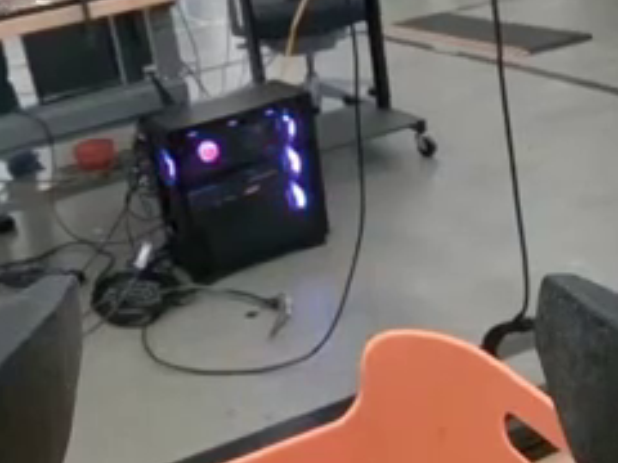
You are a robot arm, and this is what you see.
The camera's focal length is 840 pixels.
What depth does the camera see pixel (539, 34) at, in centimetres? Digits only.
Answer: 377
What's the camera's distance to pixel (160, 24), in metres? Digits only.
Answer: 2.19
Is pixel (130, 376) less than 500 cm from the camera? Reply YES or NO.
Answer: YES
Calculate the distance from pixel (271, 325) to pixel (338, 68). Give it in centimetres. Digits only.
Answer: 168
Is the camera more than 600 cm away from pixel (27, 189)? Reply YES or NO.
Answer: NO
